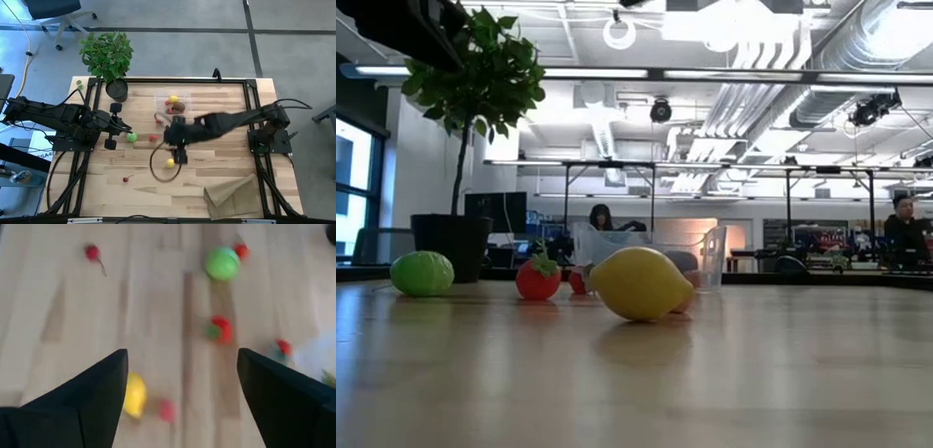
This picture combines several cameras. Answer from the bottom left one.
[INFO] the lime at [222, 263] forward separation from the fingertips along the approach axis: 27.4 cm
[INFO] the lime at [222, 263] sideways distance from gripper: right: 8.1 cm
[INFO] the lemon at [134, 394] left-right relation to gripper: left
